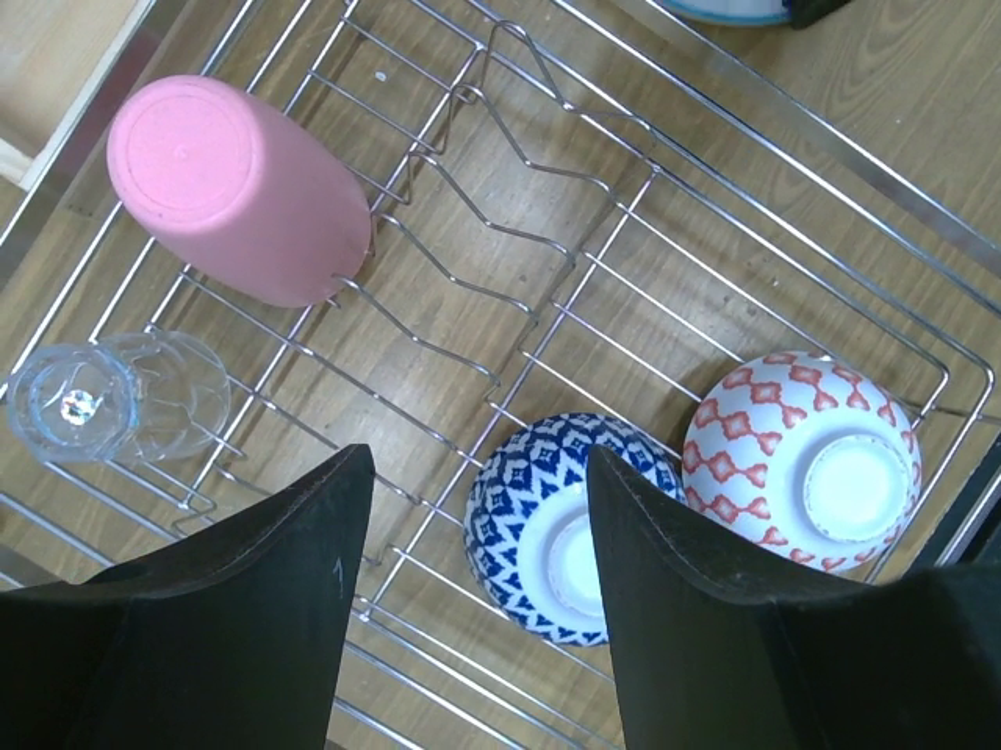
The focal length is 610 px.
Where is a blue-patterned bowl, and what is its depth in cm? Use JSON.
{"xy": [529, 547], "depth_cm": 26.9}
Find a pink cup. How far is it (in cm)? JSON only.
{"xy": [241, 194], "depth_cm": 20.0}
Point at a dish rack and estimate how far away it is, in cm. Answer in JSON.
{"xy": [617, 219], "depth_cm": 33.7}
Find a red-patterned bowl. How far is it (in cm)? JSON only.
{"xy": [801, 460], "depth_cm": 26.9}
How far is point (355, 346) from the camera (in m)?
0.33
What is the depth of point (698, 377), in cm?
34.4
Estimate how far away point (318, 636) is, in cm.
10.6
